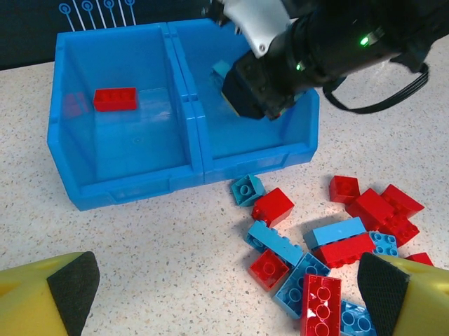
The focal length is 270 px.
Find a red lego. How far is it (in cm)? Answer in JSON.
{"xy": [273, 208], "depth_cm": 33.0}
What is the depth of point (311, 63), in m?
0.212
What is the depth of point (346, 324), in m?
0.273
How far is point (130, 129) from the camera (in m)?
0.424
